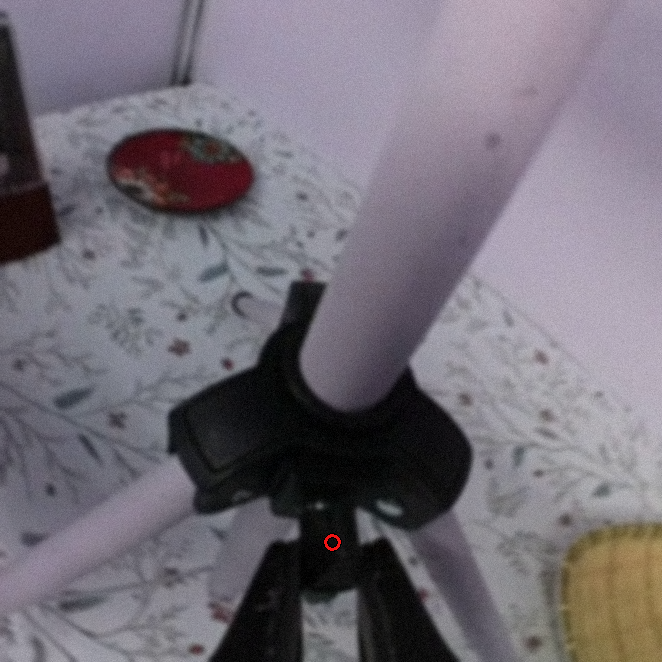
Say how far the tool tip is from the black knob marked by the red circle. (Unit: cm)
1.2 cm
